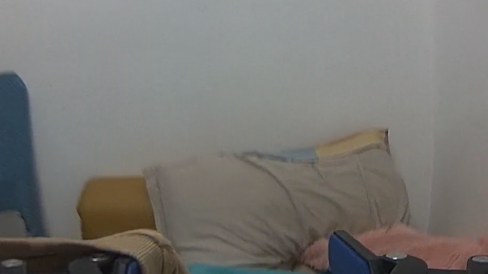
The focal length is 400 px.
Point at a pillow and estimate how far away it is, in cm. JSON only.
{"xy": [228, 209], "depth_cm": 95.0}
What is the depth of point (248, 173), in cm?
100.0
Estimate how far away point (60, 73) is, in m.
1.111
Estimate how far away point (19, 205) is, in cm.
112.1
